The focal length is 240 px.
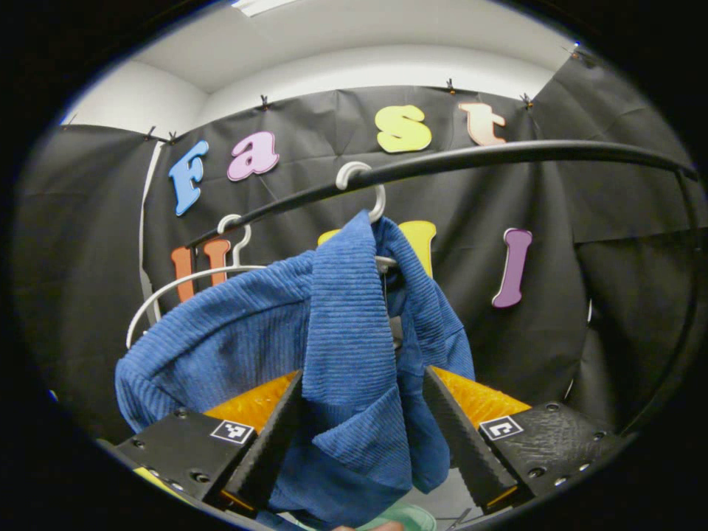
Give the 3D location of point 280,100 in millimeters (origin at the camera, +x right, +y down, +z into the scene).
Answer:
(-297, -732, 676)

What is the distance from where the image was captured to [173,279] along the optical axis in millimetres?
708

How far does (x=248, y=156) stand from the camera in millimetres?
689

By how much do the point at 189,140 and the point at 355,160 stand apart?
2.510 feet

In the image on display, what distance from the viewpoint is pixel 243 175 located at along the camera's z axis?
69.3 centimetres

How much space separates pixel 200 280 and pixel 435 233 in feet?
2.605

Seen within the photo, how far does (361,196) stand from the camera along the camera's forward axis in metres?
0.670

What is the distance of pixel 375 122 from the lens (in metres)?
0.642

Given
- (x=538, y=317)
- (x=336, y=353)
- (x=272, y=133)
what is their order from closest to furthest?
1. (x=336, y=353)
2. (x=538, y=317)
3. (x=272, y=133)

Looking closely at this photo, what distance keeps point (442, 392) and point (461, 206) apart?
0.651 m

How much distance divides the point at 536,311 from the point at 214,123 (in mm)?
1423

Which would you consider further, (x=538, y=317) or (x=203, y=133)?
(x=203, y=133)

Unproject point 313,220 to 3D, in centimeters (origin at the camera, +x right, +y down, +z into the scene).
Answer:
(-12.2, -15.2, 69.2)

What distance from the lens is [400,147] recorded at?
0.636 m

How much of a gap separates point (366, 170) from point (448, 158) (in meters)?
0.070

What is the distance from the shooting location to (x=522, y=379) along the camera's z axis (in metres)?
0.522

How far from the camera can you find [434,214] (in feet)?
2.088

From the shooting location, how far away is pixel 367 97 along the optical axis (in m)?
0.639

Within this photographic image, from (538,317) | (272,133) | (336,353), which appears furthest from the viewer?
(272,133)

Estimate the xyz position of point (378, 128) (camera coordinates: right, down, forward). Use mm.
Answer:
(73, -502, 642)

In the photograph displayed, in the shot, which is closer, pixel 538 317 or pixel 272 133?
pixel 538 317

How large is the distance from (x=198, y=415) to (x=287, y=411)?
4.4cm
